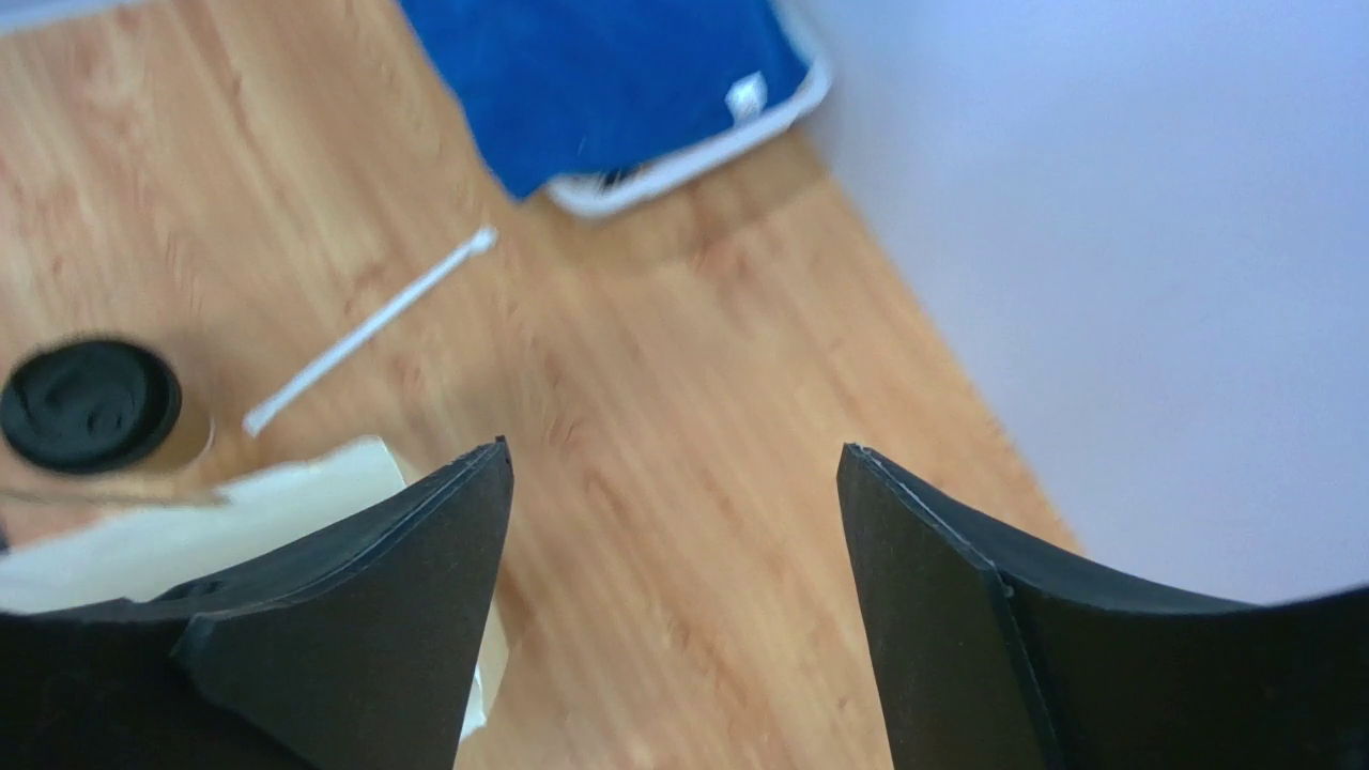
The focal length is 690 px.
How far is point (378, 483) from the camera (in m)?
0.26
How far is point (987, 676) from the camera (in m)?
0.08
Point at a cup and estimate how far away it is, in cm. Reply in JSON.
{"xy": [93, 404], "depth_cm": 39.8}
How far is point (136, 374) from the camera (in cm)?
40.7
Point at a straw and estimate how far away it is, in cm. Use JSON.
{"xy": [370, 329], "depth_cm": 54.3}
